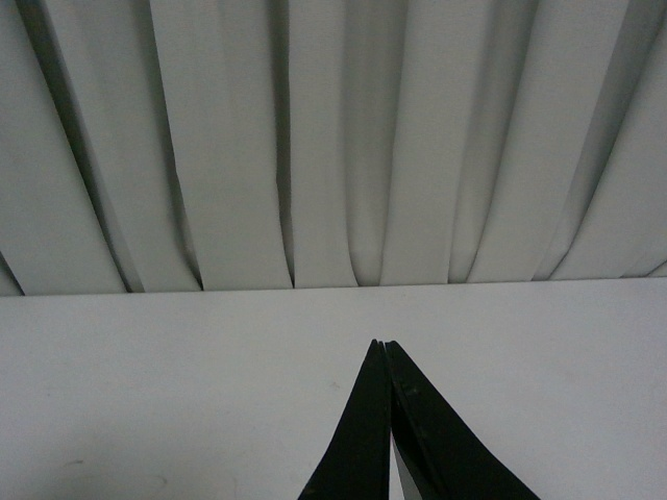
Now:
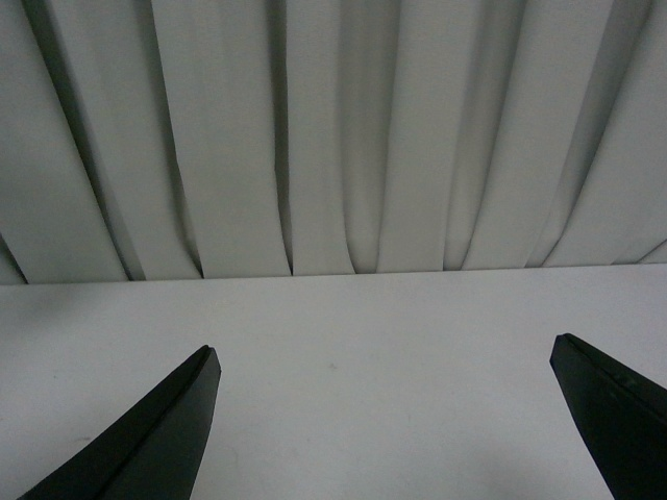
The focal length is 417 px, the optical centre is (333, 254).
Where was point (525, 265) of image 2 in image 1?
[532, 278]
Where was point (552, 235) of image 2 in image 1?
[560, 248]
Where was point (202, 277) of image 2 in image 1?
[202, 289]
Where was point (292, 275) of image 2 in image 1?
[293, 288]
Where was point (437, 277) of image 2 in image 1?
[441, 290]
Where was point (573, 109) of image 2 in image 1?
[584, 121]
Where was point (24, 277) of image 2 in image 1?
[20, 288]
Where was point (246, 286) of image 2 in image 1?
[246, 299]
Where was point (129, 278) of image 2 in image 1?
[128, 290]
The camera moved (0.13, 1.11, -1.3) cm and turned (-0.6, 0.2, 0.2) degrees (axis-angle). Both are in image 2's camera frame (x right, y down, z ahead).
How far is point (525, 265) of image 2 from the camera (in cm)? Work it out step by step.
In image 1: (532, 278)
Lens distortion: small
Corrected for the turn = (532, 278) rotated by (0.6, -0.2, -0.2) degrees = (530, 273)
Disparity in y = 273 - 265 = 8 px, too small to triangulate
Depth by eye ≈ 61.6 cm
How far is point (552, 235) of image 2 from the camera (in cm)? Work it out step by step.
In image 1: (560, 248)
Lens distortion: small
Corrected for the turn = (560, 248) rotated by (0.6, -0.2, -0.2) degrees = (558, 243)
Disparity in y = 243 - 235 = 8 px, too small to triangulate
Depth by eye ≈ 58.3 cm
